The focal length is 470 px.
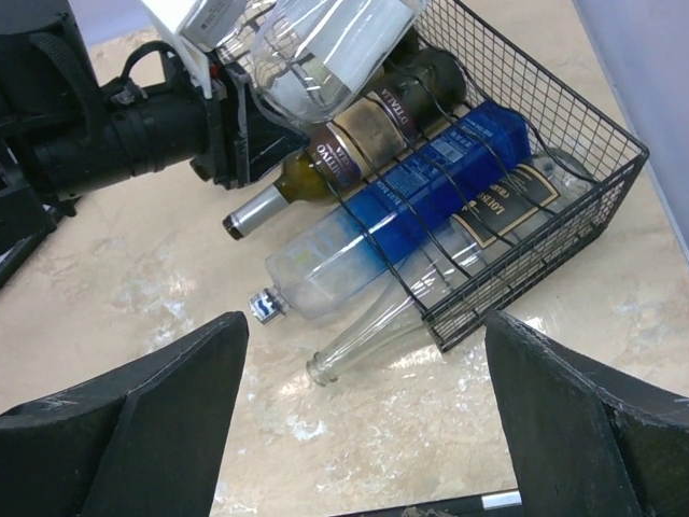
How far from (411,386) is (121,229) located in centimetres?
42.2

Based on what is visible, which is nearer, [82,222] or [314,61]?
[314,61]

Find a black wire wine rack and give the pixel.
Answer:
(548, 117)

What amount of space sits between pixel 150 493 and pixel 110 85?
0.999ft

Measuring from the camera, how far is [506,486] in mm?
402

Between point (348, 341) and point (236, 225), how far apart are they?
0.565 feet

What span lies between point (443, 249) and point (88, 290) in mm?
453

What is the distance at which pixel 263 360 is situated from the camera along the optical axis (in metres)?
0.504

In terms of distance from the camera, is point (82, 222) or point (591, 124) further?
point (82, 222)

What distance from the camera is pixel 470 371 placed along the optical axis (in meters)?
0.442

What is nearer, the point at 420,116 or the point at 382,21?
the point at 382,21

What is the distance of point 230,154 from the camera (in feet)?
1.188

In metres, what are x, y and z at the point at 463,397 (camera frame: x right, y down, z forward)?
(0.113, 0.132, 0.436)

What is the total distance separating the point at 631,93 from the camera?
490 mm

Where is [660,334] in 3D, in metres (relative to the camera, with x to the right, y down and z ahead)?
(0.286, 0.069, 0.405)

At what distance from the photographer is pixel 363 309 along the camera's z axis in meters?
0.490

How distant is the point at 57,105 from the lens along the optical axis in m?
0.286

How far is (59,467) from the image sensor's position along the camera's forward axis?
0.246 feet
